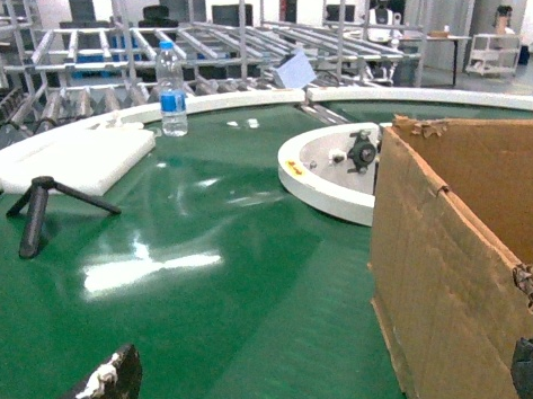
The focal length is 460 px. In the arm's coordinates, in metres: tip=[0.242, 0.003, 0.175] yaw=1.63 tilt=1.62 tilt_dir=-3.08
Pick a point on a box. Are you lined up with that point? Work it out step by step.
Box: pixel (483, 200)
Going straight down, the gripper lands: below the picture
Offset right in the picture: about 0.188 m
Offset up in the picture: about 0.355 m
Picture right, in the arm's axes = (cos(yaw), sin(yaw)) = (cos(1.63), sin(1.63)) = (-0.059, 0.998)
Picture up, in the arm's axes = (-sin(yaw), cos(yaw)) = (-0.998, -0.059)
Move = offset right * picture right + offset up * picture up = 0.188 * (-0.059, 0.998) + 0.355 * (-0.998, -0.059) = (-0.365, 0.167) m
New position = tip + move = (0.242, 0.003) + (-0.365, 0.167) = (-0.123, 0.170) m
Distance to move = sqrt((-0.365)^2 + 0.167^2) = 0.401 m
Lined up (within 0.02 m)? 0.401 >= 0.02, so no
